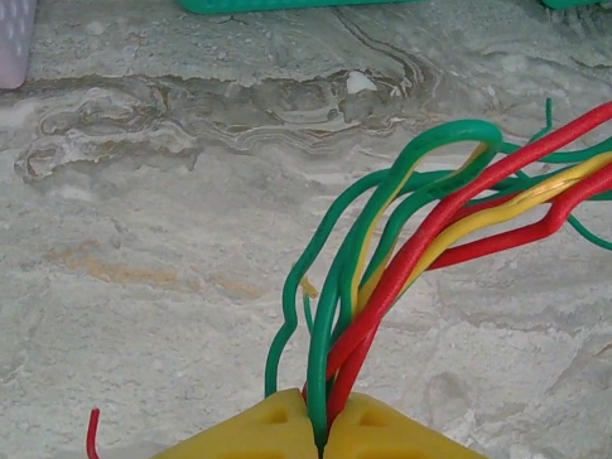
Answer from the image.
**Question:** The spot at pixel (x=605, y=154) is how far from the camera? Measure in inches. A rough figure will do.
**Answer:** ~3 inches

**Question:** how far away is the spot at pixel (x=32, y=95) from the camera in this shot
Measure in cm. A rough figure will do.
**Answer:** ~30 centimeters

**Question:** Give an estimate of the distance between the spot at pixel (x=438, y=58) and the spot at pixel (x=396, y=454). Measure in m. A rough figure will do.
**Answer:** ~0.35 meters

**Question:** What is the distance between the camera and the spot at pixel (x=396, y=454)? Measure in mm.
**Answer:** ~70 millimeters

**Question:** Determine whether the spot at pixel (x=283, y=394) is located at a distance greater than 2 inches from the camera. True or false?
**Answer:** True

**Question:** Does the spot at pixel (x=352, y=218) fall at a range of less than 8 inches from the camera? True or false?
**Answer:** False

